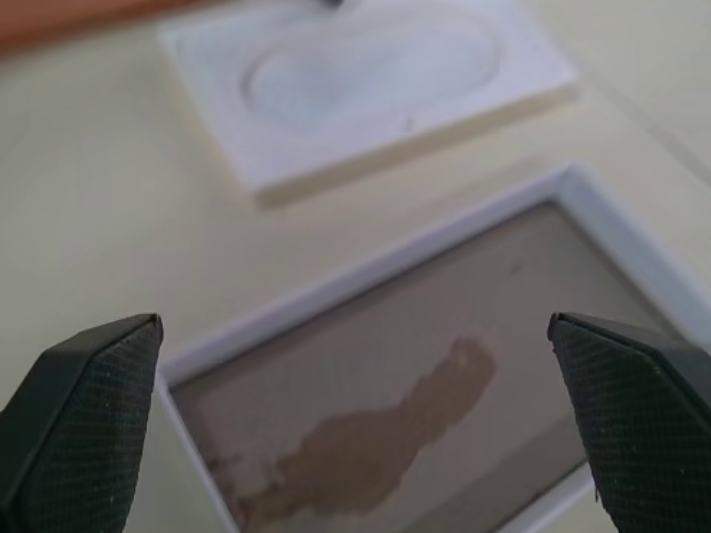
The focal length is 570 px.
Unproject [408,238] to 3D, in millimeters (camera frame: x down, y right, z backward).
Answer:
(-9, 17, -193)

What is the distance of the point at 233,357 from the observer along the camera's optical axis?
16.5 centimetres

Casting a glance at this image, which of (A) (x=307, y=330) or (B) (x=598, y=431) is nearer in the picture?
(B) (x=598, y=431)

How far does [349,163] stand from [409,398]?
3.60 inches

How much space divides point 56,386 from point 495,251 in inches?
6.50

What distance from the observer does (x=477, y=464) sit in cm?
16.0

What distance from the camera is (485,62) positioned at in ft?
0.839

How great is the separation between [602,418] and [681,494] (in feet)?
0.059

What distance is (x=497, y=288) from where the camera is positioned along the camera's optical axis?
0.196 m

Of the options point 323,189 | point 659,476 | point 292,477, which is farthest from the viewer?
point 323,189

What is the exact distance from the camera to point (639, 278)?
206 millimetres

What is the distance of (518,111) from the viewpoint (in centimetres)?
24.4

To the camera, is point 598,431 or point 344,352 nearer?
point 598,431

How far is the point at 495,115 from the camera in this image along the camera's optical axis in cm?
24.0

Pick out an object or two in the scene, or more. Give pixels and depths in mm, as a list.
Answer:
- box [459,393]: 171 mm

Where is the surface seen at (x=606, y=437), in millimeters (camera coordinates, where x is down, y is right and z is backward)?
(25, 37, -85)

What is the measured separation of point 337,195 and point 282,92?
0.051m

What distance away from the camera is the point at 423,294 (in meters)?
0.190
